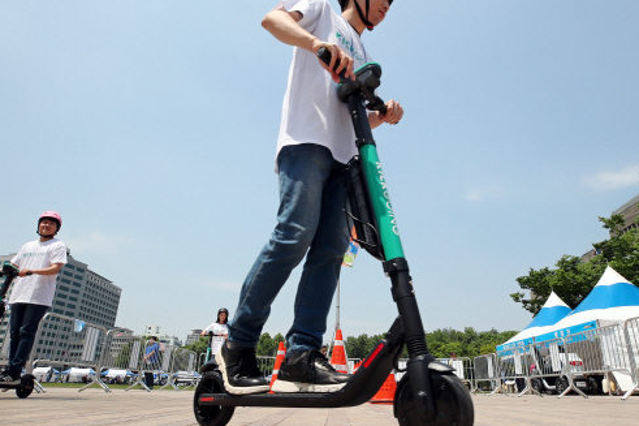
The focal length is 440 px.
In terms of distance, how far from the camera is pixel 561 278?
26.9 m

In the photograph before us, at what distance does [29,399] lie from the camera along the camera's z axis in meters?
5.40

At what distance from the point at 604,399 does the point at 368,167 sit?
8688mm

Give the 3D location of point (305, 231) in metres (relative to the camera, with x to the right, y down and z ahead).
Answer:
(-0.06, 0.08, 2.11)

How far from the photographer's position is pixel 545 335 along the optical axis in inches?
617

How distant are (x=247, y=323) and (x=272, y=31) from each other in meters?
1.49

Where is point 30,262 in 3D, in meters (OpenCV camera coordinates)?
(-3.70, 0.63, 5.95)

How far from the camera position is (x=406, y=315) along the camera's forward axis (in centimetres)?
165

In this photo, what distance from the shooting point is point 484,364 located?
16177mm

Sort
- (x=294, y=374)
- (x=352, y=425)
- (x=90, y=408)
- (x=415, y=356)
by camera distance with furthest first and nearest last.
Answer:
1. (x=90, y=408)
2. (x=352, y=425)
3. (x=294, y=374)
4. (x=415, y=356)

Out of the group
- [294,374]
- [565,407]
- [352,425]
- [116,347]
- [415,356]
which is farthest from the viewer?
[116,347]

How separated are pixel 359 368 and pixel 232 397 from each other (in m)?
0.71

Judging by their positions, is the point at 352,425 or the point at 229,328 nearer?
the point at 229,328

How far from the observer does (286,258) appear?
83.8 inches

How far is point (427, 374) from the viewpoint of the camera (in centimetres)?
149

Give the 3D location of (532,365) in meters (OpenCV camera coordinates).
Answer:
(6.63, 4.70, 13.17)

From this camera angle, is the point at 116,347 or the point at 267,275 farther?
the point at 116,347

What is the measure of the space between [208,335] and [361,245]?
956cm

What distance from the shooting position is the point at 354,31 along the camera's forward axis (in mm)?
2607

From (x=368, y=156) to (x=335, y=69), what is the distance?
0.45 metres

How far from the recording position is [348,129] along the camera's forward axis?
240 cm

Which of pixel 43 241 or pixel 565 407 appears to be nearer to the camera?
pixel 565 407

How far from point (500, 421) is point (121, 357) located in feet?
38.0
